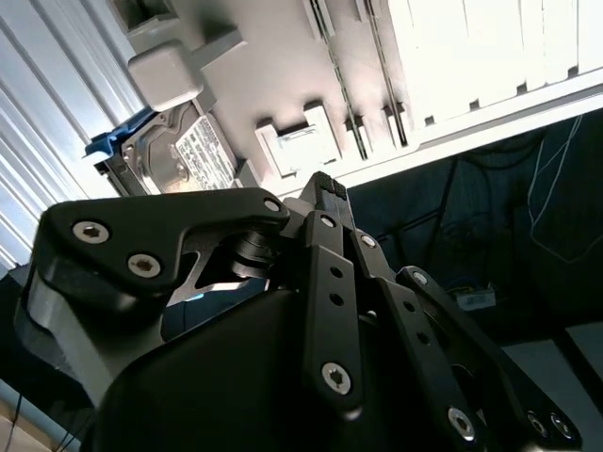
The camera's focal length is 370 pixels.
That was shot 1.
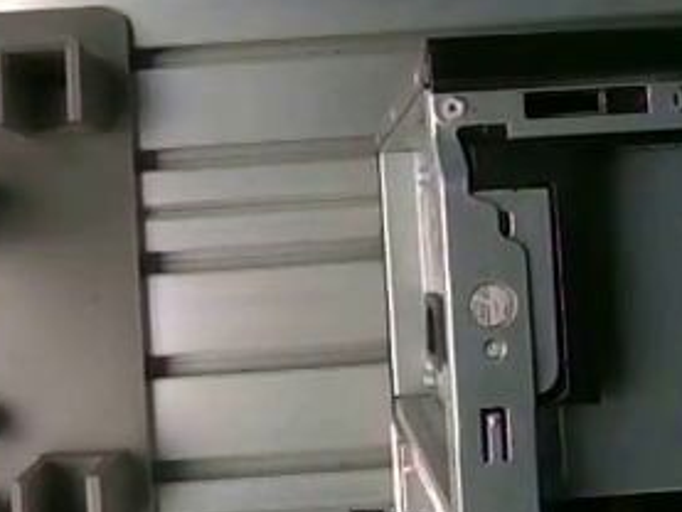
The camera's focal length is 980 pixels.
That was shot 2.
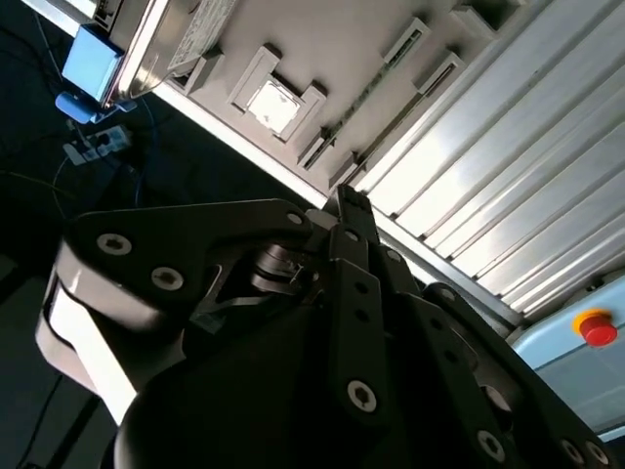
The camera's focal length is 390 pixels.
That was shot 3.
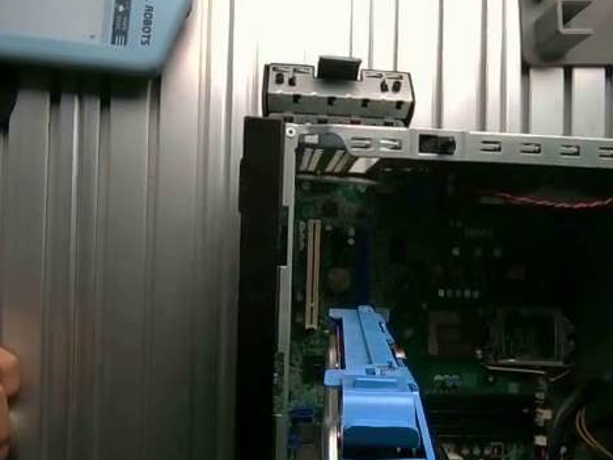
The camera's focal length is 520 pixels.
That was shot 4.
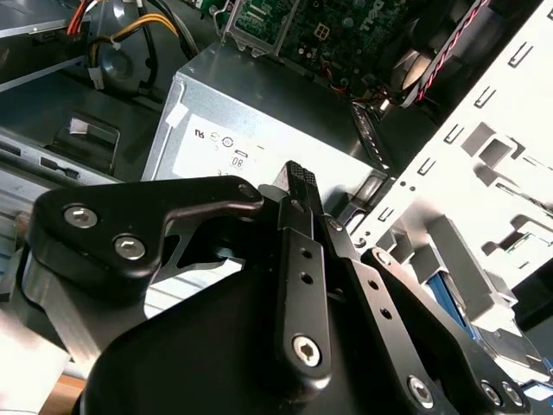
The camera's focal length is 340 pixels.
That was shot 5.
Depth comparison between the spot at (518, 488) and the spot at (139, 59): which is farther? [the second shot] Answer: the spot at (139, 59)
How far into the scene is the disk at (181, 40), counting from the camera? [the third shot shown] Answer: roughly 218 millimeters
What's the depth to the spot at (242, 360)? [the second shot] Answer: roughly 376 millimeters
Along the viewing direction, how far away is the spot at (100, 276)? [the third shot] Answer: roughly 70 millimeters
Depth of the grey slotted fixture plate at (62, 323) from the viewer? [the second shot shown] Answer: roughly 369 millimeters
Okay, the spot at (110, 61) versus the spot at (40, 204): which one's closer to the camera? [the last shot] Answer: the spot at (40, 204)
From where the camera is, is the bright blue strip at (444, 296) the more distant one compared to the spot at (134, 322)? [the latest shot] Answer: yes
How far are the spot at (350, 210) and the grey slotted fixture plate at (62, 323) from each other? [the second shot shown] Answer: roughly 117 millimeters
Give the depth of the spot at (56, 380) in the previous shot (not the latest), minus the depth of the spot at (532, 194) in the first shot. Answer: -860 millimeters
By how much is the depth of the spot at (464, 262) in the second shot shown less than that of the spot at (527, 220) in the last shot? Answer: 194 millimeters
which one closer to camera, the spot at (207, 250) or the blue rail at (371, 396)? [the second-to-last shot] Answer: the blue rail at (371, 396)
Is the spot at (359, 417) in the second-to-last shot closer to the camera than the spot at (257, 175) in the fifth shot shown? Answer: yes
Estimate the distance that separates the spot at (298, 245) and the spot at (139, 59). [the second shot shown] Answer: roughly 95 millimeters
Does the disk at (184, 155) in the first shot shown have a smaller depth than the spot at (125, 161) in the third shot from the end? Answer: yes
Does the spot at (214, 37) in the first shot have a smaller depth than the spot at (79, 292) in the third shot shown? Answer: no
